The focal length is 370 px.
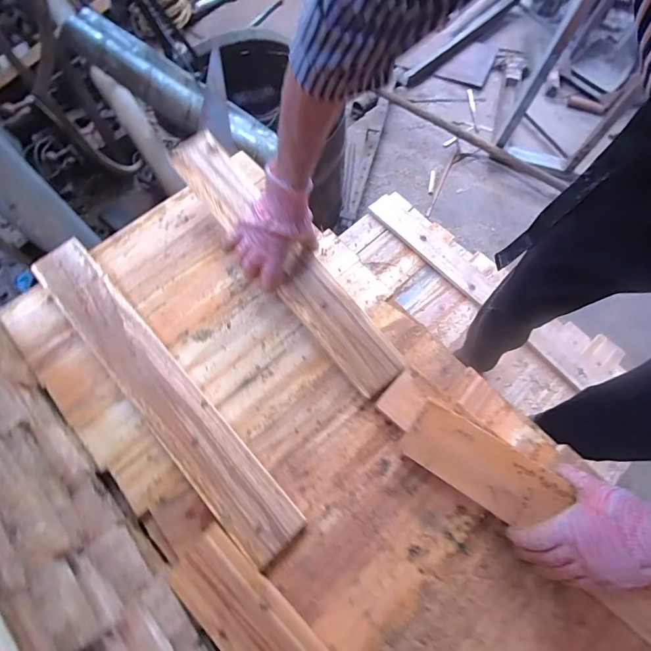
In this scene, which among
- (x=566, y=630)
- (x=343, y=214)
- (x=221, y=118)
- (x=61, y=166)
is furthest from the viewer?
(x=61, y=166)

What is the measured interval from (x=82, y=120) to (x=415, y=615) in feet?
7.945

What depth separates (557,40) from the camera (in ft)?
4.148

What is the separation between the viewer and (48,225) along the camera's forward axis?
2.741 feet

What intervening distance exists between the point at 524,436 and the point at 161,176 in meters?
1.947

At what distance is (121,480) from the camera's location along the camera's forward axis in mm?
515

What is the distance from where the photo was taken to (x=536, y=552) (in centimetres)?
43.2

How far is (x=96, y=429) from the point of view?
541 millimetres

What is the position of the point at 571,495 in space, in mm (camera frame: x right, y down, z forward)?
(294, 203, 447)

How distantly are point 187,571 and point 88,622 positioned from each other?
0.128 metres

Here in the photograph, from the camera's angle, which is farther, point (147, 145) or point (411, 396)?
point (147, 145)

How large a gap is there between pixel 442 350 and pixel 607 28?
97.70 inches

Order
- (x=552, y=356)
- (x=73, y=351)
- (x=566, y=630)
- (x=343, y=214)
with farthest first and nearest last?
(x=343, y=214) > (x=552, y=356) > (x=73, y=351) > (x=566, y=630)

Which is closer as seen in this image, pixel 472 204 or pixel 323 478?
pixel 323 478

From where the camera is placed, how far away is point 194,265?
2.083 feet

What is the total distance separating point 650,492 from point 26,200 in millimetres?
2385

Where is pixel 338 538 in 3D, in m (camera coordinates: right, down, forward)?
(0.017, 0.277, 0.486)

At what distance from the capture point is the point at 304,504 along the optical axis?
500 mm

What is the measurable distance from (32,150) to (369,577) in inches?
89.64

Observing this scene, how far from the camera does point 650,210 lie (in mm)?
415

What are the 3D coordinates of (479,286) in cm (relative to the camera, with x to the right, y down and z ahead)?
(44.7, -11.4, 109.0)

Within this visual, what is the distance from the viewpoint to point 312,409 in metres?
0.545
